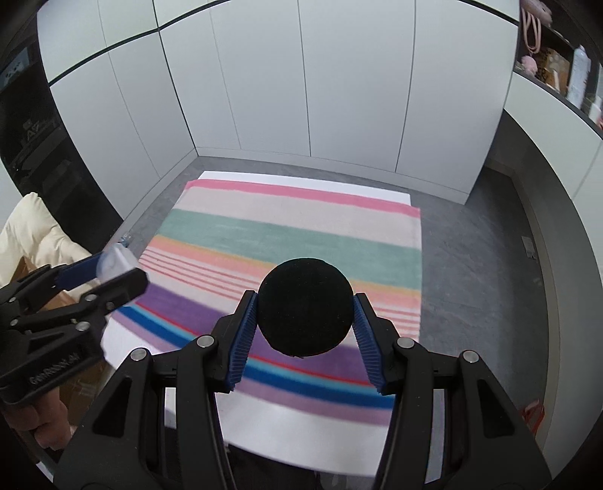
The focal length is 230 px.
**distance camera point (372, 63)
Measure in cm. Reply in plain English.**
About 71.2 cm.

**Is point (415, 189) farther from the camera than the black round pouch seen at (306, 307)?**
yes

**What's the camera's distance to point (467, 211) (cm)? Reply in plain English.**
101.3 cm, roughly.

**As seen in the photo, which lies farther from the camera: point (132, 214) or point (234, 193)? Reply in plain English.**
Looks like point (132, 214).

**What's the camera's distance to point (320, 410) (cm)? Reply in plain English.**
It's 24.4 cm away.

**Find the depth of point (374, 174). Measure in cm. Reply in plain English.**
115.4 cm from the camera.

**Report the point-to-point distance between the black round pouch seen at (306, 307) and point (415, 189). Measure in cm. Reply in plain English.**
Roughly 120.5 cm.

